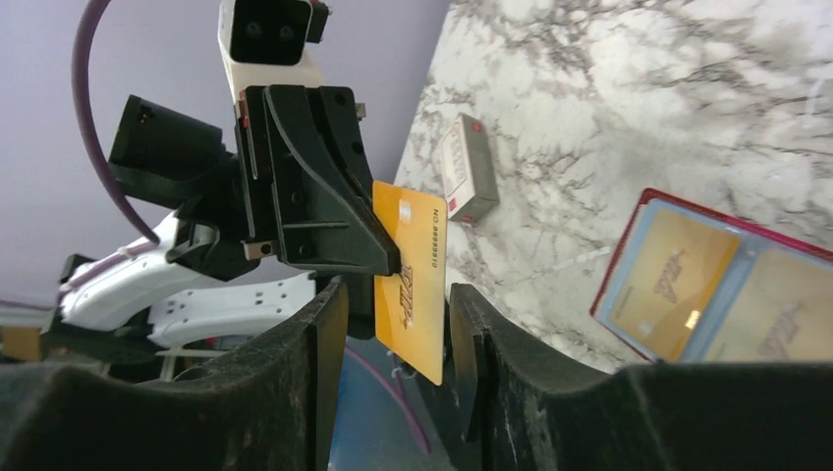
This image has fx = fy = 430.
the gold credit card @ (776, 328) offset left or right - 18.6 centimeters right
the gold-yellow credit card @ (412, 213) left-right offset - 0.4 centimeters right
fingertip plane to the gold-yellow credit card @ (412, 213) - 4.4 centimeters
